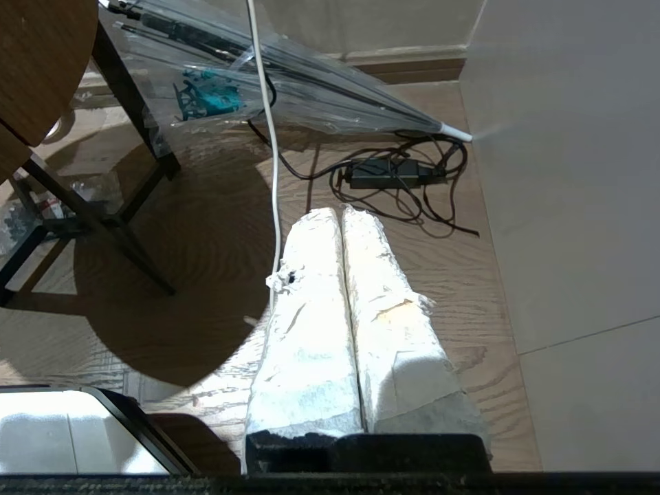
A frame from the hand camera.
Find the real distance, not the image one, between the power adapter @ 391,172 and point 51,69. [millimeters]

545 millimeters

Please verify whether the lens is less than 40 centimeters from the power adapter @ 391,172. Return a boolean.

false

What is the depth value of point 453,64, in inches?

29.3 inches

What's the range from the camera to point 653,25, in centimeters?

34.9 centimeters

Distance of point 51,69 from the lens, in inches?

11.2 inches

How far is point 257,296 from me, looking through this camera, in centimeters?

70.7 centimeters

